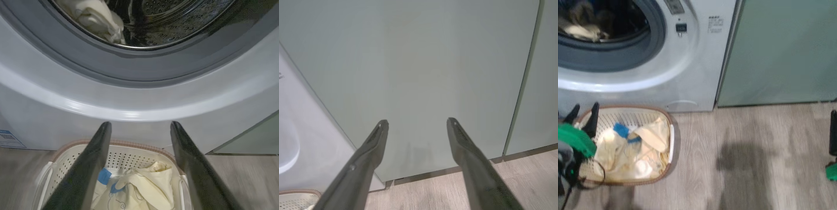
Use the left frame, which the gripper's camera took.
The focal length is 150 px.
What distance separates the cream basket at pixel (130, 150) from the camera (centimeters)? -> It's about 37 centimeters away.
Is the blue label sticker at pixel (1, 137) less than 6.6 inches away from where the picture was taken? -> no
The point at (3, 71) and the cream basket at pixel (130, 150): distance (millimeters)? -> That's roughly 280 millimeters.
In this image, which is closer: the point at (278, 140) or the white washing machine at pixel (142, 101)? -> Looks like the white washing machine at pixel (142, 101).
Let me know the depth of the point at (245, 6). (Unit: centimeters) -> The depth is 18 centimeters.
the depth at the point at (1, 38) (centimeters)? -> I'd say 17 centimeters.
